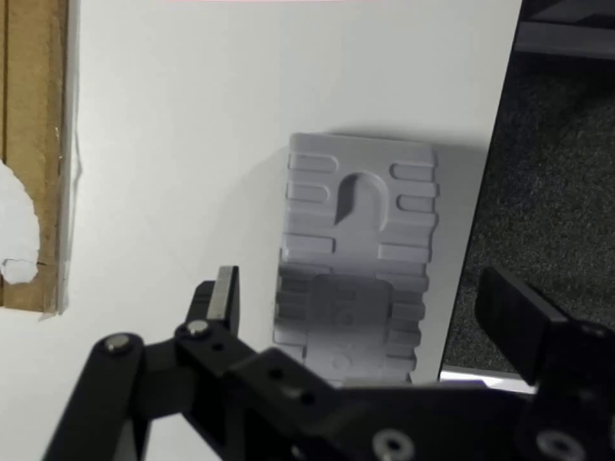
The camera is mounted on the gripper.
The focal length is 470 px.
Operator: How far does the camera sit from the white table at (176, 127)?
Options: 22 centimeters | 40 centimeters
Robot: 22 centimeters
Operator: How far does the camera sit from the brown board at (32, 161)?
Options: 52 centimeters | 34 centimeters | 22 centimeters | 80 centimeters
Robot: 22 centimeters
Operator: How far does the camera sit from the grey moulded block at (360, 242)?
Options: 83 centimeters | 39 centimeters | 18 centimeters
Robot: 18 centimeters
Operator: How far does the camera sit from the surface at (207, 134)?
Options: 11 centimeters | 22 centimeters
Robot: 22 centimeters
